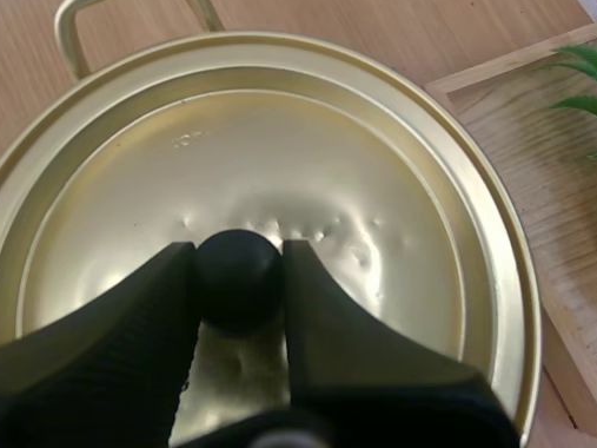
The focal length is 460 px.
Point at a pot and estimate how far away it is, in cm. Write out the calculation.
Position in the image: (280, 136)
Edge pixels: (2, 158), (519, 224)
Size in pixels = sqrt((519 - 2)**2 + (224 - 158)**2) = 521 px
True size ~ 16.2 cm
Depth = focal length * true size / size in pixels = 460 * 16.2 / 521 = 14.3 cm
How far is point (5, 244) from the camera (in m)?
0.137
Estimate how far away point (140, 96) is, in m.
0.152
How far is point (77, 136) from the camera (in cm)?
14.7
